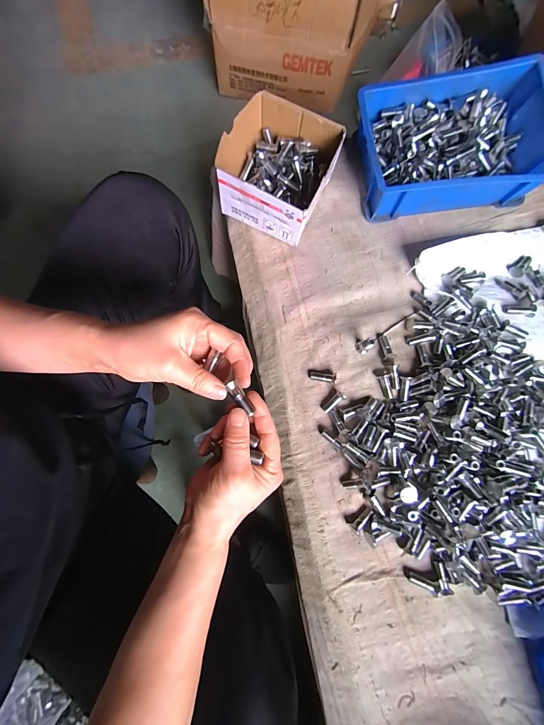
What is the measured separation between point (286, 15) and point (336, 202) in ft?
1.99

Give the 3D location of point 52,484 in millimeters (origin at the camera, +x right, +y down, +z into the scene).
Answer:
(-177, 98, 242)

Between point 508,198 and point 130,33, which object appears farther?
point 130,33

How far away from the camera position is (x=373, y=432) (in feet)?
1.32

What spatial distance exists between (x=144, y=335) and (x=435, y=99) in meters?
0.55

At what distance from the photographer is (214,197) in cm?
55.3

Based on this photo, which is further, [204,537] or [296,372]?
[296,372]

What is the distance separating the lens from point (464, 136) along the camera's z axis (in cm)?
44.3

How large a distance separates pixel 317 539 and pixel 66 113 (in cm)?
123.6

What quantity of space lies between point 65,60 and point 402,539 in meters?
1.45

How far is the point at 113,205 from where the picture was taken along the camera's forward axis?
1.115 feet

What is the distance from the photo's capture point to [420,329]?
1.445ft

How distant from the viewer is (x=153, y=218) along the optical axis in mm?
350

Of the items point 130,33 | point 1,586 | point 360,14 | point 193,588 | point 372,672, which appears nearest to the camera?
point 1,586

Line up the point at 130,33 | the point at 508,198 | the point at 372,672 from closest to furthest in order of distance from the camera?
the point at 372,672, the point at 508,198, the point at 130,33

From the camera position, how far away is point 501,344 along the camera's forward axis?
434 mm

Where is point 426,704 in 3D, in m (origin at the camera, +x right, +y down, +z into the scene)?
(0.183, 0.406, 0.356)

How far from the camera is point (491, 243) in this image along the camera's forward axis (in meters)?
0.47

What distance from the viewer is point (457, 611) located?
1.229 feet

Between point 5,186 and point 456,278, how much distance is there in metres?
1.10

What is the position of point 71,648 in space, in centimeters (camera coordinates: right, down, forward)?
(-19.2, 27.3, 28.7)

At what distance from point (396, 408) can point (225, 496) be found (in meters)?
0.28

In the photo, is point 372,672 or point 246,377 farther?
point 372,672
